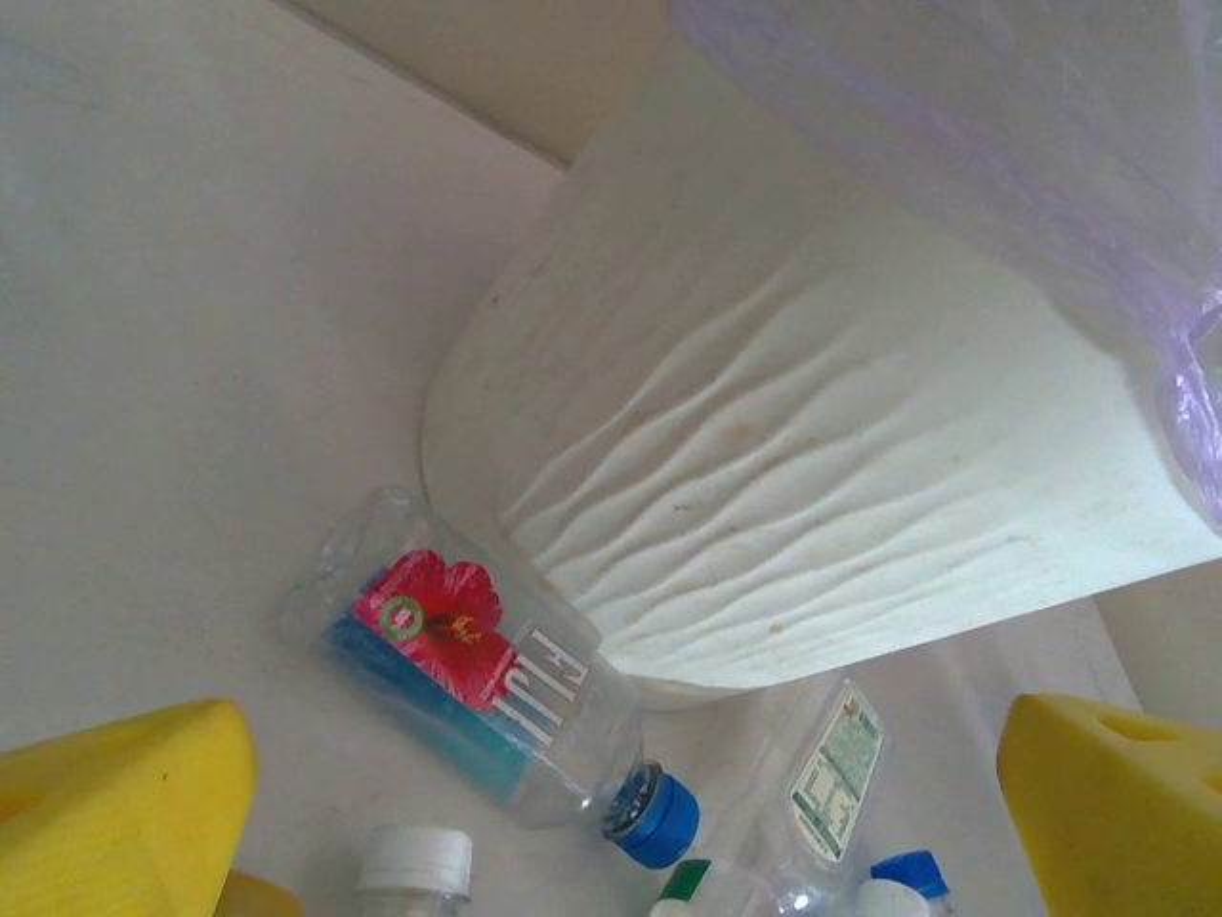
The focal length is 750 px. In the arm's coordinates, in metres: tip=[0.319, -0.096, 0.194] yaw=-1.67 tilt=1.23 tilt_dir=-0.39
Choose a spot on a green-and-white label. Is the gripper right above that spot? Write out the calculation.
Green-and-white label: pixel (833, 782)
Spot straight below the gripper: (264, 892)
Error right in the image ≈ 0.197 m
Error up in the image ≈ 0.054 m
Image right, in the arm's axes = (cos(yaw), sin(yaw)) = (cos(-1.67), sin(-1.67)) = (-0.099, -0.995)
Image up, in the arm's axes = (-sin(yaw), cos(yaw)) = (0.995, -0.099)
Move = error right × image right + error up × image up = 0.197 × (-0.099, -0.995) + 0.054 × (0.995, -0.099) = (0.034, -0.201) m
New position = tip + move = (0.319, -0.096) + (0.034, -0.201) = (0.353, -0.297) m
Distance to move = √(0.034² + (-0.201)²) = 0.204 m
Lined up (within 0.02 m)? 0.204 ≥ 0.02, so no
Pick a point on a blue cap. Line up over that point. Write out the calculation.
Blue cap: pixel (659, 839)
Spot straight below the gripper: (264, 892)
Error right in the image ≈ 0.125 m
Error up in the image ≈ 0.028 m
Image right, in the arm's axes = (cos(yaw), sin(yaw)) = (cos(-1.67), sin(-1.67)) = (-0.099, -0.995)
Image up, in the arm's axes = (-sin(yaw), cos(yaw)) = (0.995, -0.099)
Move = error right × image right + error up × image up = 0.125 × (-0.099, -0.995) + 0.028 × (0.995, -0.099) = (0.015, -0.127) m
New position = tip + move = (0.319, -0.096) + (0.015, -0.127) = (0.334, -0.223) m
Distance to move = √(0.015² + (-0.127)²) = 0.128 m
Already lined up (within 0.02 m)? 0.128 ≥ 0.02, so no
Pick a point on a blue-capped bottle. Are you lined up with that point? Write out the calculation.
Blue-capped bottle: pixel (455, 639)
Spot straight below the gripper: (264, 892)
Error right in the image ≈ 0.033 m
Error up in the image ≈ 0.071 m
Image right, in the arm's axes = (cos(yaw), sin(yaw)) = (cos(-1.67), sin(-1.67)) = (-0.099, -0.995)
Image up, in the arm's axes = (-sin(yaw), cos(yaw)) = (0.995, -0.099)
Move = error right × image right + error up × image up = 0.033 × (-0.099, -0.995) + 0.071 × (0.995, -0.099) = (0.067, -0.040) m
New position = tip + move = (0.319, -0.096) + (0.067, -0.040) = (0.386, -0.136) m
Distance to move = √(0.067² + (-0.040)²) = 0.078 m
Lined up (within 0.02 m)? 0.078 ≥ 0.02, so no
